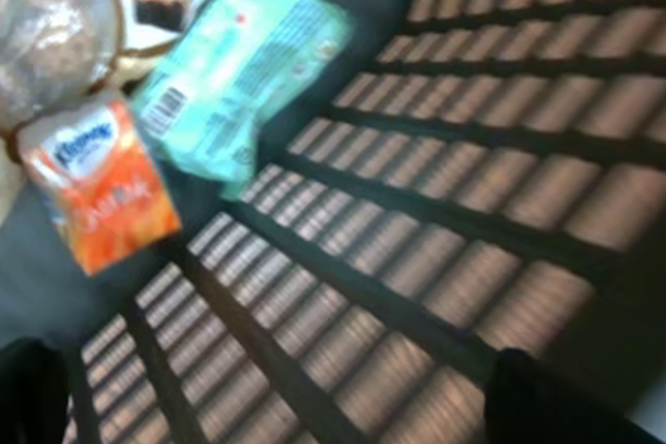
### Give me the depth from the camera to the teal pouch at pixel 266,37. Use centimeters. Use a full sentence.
Relative to the camera, the teal pouch at pixel 266,37 sits at a depth of 30.4 centimeters.

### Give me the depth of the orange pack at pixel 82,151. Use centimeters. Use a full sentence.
Relative to the camera, the orange pack at pixel 82,151 sits at a depth of 26.2 centimeters.

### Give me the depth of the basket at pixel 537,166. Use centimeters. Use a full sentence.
Relative to the camera, the basket at pixel 537,166 sits at a depth of 18.3 centimeters.

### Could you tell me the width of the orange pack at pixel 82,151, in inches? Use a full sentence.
The physical width of the orange pack at pixel 82,151 comes out to 1.9 inches.

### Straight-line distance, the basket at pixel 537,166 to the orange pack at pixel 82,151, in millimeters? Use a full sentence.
The direct distance between the basket at pixel 537,166 and the orange pack at pixel 82,151 works out to 182 millimeters.

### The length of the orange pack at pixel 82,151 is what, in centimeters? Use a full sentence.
Along its longest axis, the orange pack at pixel 82,151 measures 7.4 centimeters.

